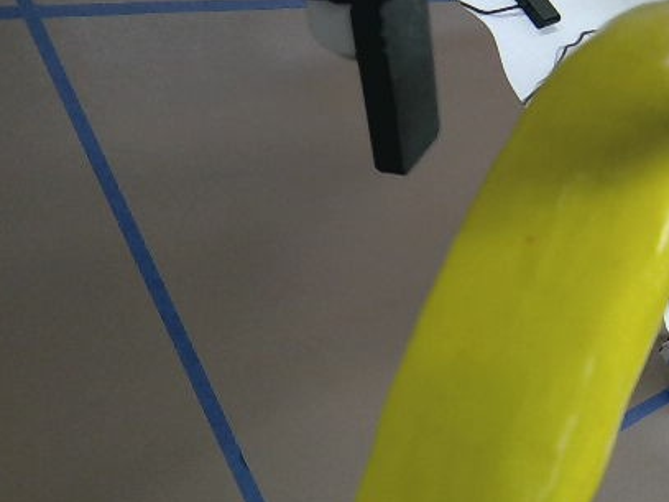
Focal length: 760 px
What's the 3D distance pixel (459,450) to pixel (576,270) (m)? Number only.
0.033

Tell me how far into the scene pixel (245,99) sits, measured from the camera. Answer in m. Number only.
0.529

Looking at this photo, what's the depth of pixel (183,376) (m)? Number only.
0.407

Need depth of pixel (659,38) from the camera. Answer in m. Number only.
0.128

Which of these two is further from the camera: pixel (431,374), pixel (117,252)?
pixel (117,252)

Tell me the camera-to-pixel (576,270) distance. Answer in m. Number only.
0.116

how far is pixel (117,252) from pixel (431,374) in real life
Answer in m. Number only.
0.334

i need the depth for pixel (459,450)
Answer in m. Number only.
0.113

